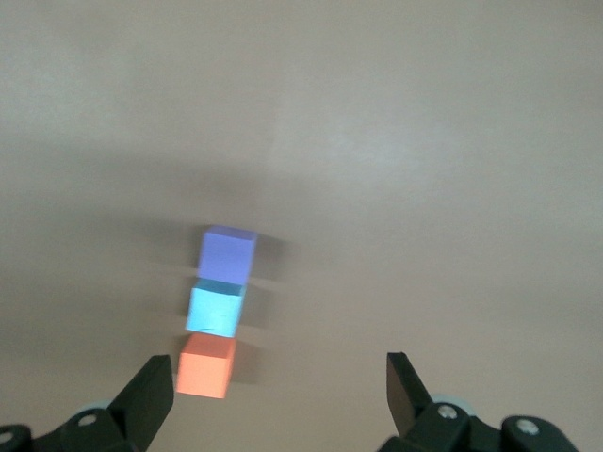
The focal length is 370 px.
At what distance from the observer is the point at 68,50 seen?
46.2cm

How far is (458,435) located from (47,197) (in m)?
0.570

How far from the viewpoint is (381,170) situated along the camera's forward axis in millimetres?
499

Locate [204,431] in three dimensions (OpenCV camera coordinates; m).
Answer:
(-0.156, 0.323, 0.572)

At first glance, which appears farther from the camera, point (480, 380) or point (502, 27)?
point (480, 380)

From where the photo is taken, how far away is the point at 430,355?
0.554 metres

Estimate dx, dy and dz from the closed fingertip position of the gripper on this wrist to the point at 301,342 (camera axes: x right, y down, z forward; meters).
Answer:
(0.007, 0.112, 0.382)

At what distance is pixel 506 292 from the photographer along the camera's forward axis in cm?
53.7

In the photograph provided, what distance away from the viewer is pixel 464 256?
20.67 inches

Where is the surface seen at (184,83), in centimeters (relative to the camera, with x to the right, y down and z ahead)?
(-15.6, -18.8, 47.3)

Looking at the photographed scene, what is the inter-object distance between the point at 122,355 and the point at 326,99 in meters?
0.476

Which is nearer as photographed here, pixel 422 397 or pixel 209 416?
pixel 422 397

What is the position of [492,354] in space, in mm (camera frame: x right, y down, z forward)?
(289, 195, 556)

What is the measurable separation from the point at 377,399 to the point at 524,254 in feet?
1.021

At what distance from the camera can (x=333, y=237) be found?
51.6 centimetres

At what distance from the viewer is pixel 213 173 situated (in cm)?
49.5

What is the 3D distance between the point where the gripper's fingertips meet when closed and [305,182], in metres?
0.358

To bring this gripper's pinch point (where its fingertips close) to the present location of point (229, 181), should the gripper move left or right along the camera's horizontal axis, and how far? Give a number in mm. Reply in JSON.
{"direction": "left", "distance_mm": 91}

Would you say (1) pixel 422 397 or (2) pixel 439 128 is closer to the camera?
(1) pixel 422 397

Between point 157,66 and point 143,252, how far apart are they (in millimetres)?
252

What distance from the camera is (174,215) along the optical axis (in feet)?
1.657

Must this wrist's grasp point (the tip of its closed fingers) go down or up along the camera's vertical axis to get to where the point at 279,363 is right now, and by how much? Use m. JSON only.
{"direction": "down", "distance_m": 0.147}

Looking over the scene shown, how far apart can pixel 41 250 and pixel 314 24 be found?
0.484 m

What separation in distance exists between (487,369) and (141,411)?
57.8cm

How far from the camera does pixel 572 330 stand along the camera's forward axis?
0.550 metres

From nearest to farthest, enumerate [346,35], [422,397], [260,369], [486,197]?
[422,397]
[346,35]
[486,197]
[260,369]

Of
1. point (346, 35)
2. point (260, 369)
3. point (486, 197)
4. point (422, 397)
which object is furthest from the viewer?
point (260, 369)
